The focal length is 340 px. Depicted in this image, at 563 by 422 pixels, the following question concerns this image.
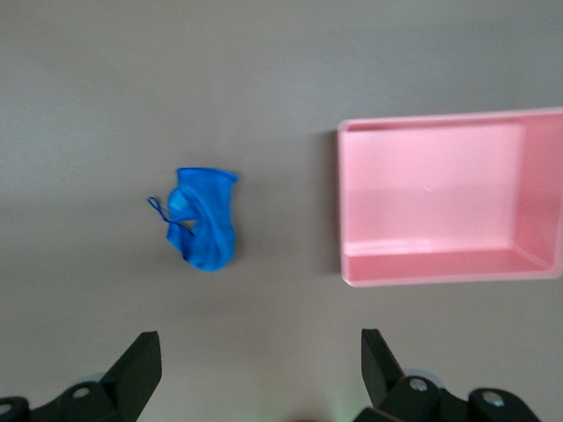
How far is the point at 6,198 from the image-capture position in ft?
1.92

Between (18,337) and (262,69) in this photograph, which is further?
(18,337)

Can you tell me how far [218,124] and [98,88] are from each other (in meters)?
0.20

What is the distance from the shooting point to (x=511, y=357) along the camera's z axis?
638 millimetres

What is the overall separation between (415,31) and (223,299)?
21.60 inches

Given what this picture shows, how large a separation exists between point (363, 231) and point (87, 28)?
549 mm

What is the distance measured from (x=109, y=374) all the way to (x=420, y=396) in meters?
0.10

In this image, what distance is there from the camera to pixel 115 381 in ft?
0.37

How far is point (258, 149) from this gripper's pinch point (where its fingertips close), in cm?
43.2

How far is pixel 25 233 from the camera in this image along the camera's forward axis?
60.0 cm

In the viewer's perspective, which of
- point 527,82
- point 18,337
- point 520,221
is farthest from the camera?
point 18,337

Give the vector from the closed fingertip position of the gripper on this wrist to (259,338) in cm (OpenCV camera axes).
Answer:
(-3.4, 17.9, 47.6)

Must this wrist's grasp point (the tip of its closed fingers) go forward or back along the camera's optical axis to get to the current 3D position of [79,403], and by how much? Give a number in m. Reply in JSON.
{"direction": "back", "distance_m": 0.065}

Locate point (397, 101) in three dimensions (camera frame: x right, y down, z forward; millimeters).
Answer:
(181, -177, 540)

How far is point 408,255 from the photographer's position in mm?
583

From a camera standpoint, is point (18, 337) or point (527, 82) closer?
point (527, 82)

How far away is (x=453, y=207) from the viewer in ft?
1.88

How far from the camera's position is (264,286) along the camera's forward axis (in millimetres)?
616

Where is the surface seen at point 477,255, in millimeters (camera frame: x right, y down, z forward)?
(328, 73, 573)

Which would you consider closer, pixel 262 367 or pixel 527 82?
pixel 527 82

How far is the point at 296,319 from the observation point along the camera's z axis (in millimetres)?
629

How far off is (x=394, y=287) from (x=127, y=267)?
18.96 inches

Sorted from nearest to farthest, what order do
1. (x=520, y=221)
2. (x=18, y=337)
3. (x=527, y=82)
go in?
(x=527, y=82) < (x=520, y=221) < (x=18, y=337)

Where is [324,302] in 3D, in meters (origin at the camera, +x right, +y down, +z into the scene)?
(0.074, 0.165, 0.620)

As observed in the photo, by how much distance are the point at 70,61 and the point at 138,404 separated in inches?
23.21

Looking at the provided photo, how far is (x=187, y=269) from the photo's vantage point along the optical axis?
2.009 ft

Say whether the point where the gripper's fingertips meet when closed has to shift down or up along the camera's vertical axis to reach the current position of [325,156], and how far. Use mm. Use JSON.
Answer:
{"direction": "up", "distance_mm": 152}
